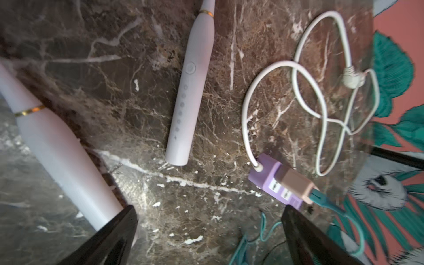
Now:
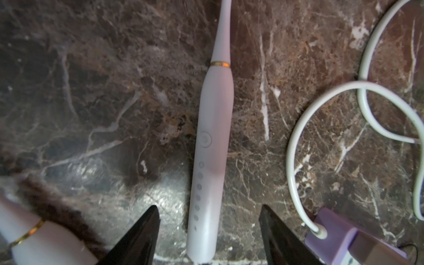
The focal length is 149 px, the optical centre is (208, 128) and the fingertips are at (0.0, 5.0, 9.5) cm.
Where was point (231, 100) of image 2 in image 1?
[211, 45]
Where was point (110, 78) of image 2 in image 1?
out of view
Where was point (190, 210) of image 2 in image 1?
[172, 125]
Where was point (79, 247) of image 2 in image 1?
[76, 137]
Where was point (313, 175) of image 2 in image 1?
[258, 126]
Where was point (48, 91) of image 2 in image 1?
out of view
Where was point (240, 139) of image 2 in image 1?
[213, 84]
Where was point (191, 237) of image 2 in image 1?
[171, 145]
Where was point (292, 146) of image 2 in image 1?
[247, 98]
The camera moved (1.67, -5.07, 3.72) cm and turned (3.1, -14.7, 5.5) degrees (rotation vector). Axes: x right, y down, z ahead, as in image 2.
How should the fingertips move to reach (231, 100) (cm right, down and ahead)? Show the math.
In image 1: (211, 45)
Lens distortion: small, but non-square pixels can throw off triangulation
Depth ≈ 10.3 cm
Right of the camera = (x − centre x) × depth ÷ focal length = (231 − 208) × 10.3 ÷ 149 = 1.6 cm
Down from the camera = (y − centre y) × depth ÷ focal length = (100 − 128) × 10.3 ÷ 149 = -1.9 cm
From the fingertips = (right, down, depth) − fingertips = (1.6, -1.9, 10.3) − (0.0, 5.0, 9.5) = (1.6, -6.9, 0.8) cm
Between the fingers? no
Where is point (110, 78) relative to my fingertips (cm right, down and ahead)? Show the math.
In image 1: out of view, so can't triangulate
Depth ≈ 9.6 cm
Right of the camera ≈ -6.3 cm
Down from the camera ≈ -3.0 cm
From the fingertips = (right, down, depth) − fingertips = (-6.3, -3.0, 9.6) − (0.0, 5.0, 9.5) = (-6.3, -8.0, 0.1) cm
Between the fingers? no
